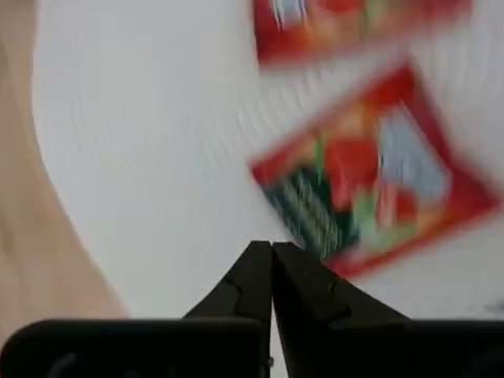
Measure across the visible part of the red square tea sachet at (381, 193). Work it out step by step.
True size ~ 6.3 cm
Endpoints: (323, 112), (418, 246)
Apparent size = sqrt((418 - 323)**2 + (246 - 112)**2) = 164 px
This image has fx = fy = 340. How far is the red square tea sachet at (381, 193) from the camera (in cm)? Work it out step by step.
Distance = focal length * true size / apparent size = 340 * 6.3 / 164 = 13.1 cm
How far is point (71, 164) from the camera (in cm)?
20.2
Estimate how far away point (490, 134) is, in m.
0.114
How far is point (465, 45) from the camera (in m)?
0.112
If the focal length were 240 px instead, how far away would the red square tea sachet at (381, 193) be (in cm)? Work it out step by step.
Distance = focal length * true size / apparent size = 240 * 6.3 / 164 = 9.2 cm
